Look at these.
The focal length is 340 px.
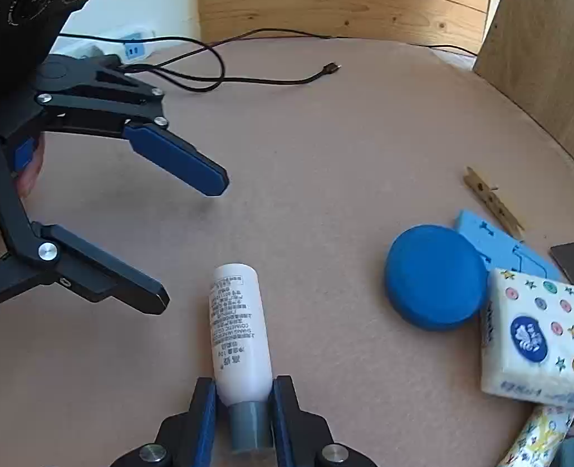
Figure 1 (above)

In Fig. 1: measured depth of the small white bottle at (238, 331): 127 millimeters.
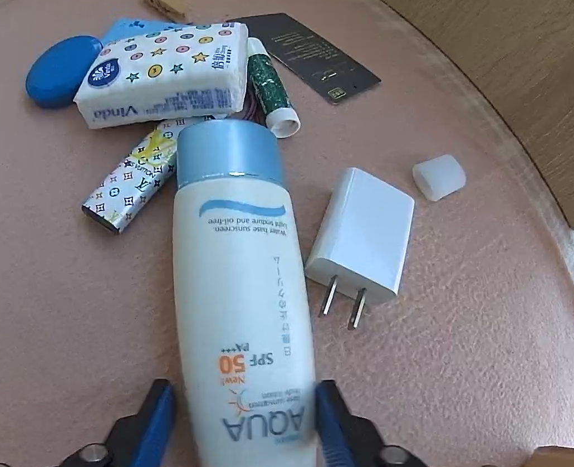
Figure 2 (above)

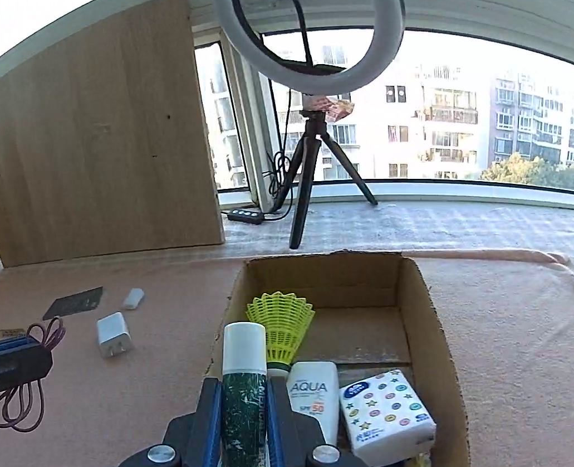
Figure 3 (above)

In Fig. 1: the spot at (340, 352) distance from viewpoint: 162 millimeters.
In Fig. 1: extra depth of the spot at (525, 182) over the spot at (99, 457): 147 millimeters.
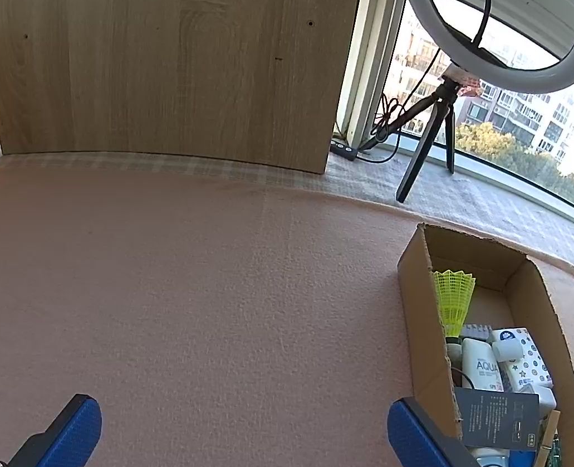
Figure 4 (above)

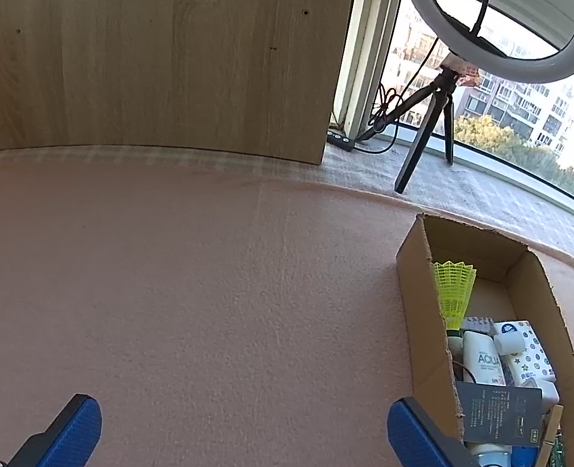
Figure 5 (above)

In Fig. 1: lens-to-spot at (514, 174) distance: 269 millimeters.
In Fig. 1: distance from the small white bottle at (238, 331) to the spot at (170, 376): 53 millimeters.
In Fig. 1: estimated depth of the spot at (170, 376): 149 millimeters.
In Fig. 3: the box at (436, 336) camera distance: 238 millimeters.
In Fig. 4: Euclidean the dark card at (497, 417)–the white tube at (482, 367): 49 millimeters.
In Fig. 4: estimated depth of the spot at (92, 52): 357 millimeters.
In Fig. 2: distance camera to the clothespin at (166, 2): 228 millimeters.
